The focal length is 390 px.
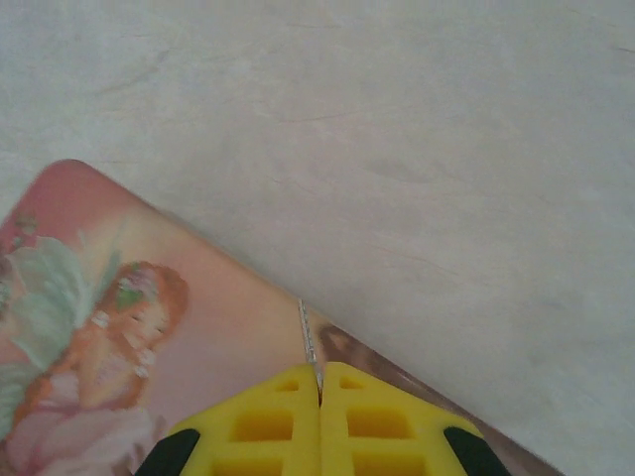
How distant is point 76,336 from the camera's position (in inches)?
5.85

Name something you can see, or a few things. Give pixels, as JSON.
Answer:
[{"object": "key", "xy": [309, 343]}]

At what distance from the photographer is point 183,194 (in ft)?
0.805

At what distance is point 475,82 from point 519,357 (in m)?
0.167

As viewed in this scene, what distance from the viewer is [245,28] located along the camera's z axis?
261 millimetres

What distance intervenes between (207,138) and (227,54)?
0.060 m

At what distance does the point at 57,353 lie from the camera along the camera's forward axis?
148 mm

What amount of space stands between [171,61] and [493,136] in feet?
0.706

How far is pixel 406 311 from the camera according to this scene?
0.737 feet

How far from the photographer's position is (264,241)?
0.778 feet

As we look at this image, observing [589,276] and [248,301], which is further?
[589,276]

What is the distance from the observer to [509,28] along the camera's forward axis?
24.7 cm

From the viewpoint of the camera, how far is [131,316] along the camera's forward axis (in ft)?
0.487

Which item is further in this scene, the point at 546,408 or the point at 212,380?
the point at 546,408

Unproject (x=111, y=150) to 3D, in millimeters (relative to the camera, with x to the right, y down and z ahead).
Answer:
(-132, -58, 254)

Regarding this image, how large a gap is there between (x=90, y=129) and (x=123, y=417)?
19.6 cm

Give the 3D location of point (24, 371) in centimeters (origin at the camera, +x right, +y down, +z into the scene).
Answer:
(-11.1, 5.1, 14.8)

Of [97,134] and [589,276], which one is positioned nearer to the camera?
[589,276]
